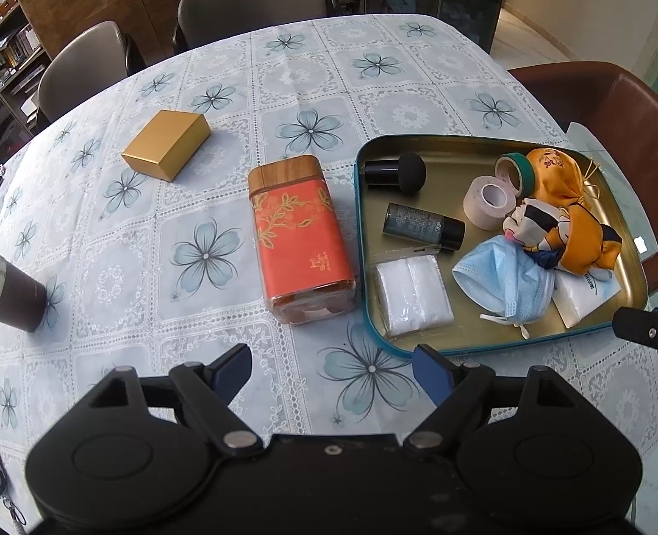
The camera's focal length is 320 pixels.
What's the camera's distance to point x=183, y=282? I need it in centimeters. Somewhere near 28.8 centimeters.
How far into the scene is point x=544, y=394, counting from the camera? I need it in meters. 0.077 meters from the camera.
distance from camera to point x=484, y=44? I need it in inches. Maybe 61.3 inches.
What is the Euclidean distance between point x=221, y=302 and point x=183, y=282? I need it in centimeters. approx 5.0 centimeters
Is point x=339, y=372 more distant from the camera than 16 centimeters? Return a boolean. true
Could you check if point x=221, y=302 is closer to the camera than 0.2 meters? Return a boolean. false
